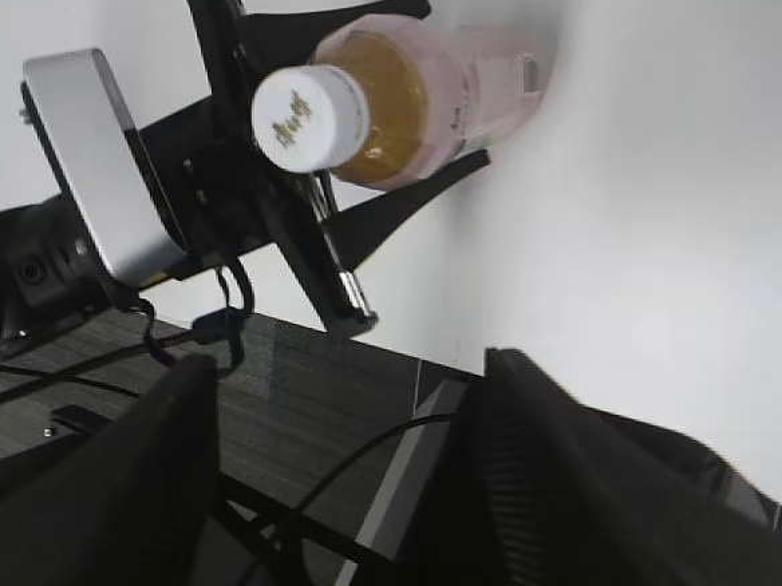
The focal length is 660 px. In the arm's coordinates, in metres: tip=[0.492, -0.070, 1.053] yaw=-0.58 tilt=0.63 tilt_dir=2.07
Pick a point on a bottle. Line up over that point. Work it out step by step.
Bottle: at (397, 95)
Where the gripper would land: (622, 244)
Error right in the image ≈ -0.037 m
Error up in the image ≈ 0.064 m
Image right, in the arm's axes = (cos(yaw), sin(yaw)) = (cos(-0.58), sin(-0.58)) = (0.836, -0.548)
Image up, in the arm's axes = (-sin(yaw), cos(yaw)) = (0.548, 0.836)
Move = error right × image right + error up × image up = -0.037 × (0.836, -0.548) + 0.064 × (0.548, 0.836) = (0.004, 0.074) m
New position = tip + move = (0.492, -0.070) + (0.004, 0.074) = (0.496, 0.004) m
Length of the move = √(0.004² + 0.074²) = 0.074 m
Lined up to begin with (within 0.02 m)? 0.074 ≥ 0.02, so no
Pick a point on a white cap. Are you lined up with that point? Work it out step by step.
White cap: at (309, 109)
Where the gripper would land: (622, 244)
Error right in the image ≈ -0.045 m
Error up in the image ≈ 0.058 m
Image right, in the arm's axes = (cos(yaw), sin(yaw)) = (cos(-0.58), sin(-0.58)) = (0.836, -0.548)
Image up, in the arm's axes = (-sin(yaw), cos(yaw)) = (0.548, 0.836)
Move = error right × image right + error up × image up = -0.045 × (0.836, -0.548) + 0.058 × (0.548, 0.836) = (-0.006, 0.073) m
New position = tip + move = (0.492, -0.070) + (-0.006, 0.073) = (0.486, 0.003) m
Length of the move = √((-0.006)² + 0.073²) = 0.073 m
Lined up (within 0.02 m)? 0.073 ≥ 0.02, so no
